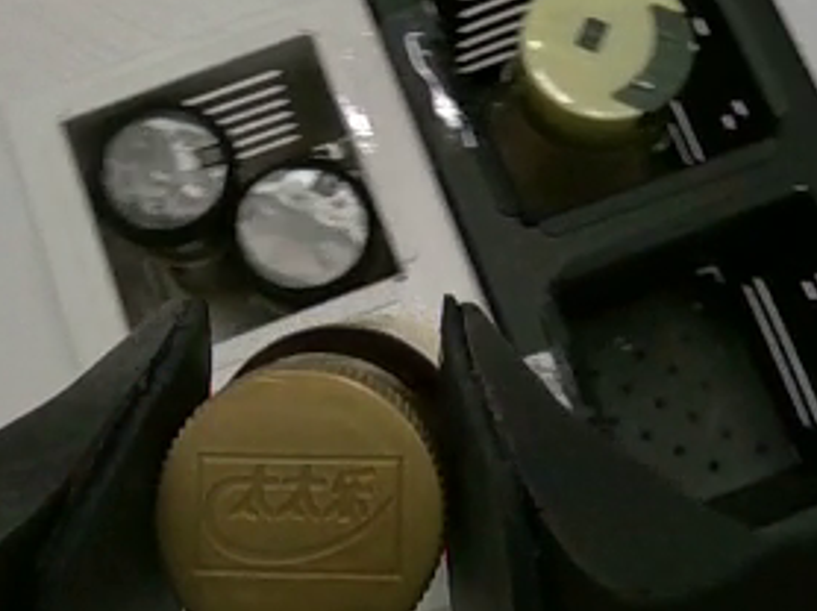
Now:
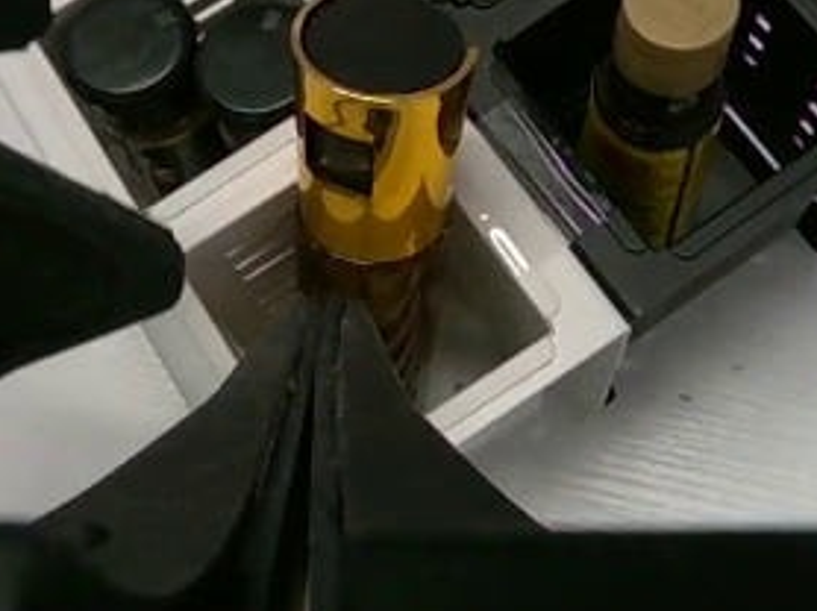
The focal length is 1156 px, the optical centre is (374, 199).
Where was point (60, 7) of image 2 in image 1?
[100, 103]
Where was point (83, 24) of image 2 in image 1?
[121, 139]
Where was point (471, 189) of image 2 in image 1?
hidden
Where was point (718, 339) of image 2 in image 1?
hidden
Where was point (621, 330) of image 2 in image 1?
out of view
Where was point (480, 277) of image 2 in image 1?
hidden
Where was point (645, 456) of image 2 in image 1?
out of view
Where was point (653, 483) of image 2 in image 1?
out of view
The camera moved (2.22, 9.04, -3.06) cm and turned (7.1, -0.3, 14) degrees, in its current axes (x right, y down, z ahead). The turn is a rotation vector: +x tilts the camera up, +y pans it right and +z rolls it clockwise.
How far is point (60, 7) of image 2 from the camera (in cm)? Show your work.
Same point in image 1: (100, 103)
Lens distortion: small
With the camera's turn undone = (100, 103) rotated by (-7.1, 0.3, -14) degrees = (108, 313)
Parallax in y = 313 - 7 = 306 px
Pixels from centre = 313 - 199 = 114 px
Depth = (focal length * move down - pixels from centre * move ahead) / parallax = (1156 * 9.04 - 114 * (-3.06)) / 306 = (10450.24 - (-348.84)) / 306 = 10799.08 / 306 = 35.3 cm
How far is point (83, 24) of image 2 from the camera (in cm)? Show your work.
Same point in image 1: (121, 139)
Lens distortion: small
With the camera's turn undone = (121, 139) rotated by (-7.1, 0.3, -14) degrees = (137, 344)
Parallax in y = 344 - 24 = 320 px
Pixels from centre = 344 - 199 = 145 px
Depth = (focal length * move down - pixels from centre * move ahead) / parallax = (1156 * 9.04 - 145 * (-3.06)) / 320 = (10450.24 - (-443.7)) / 320 = 10893.94 / 320 = 34.0 cm
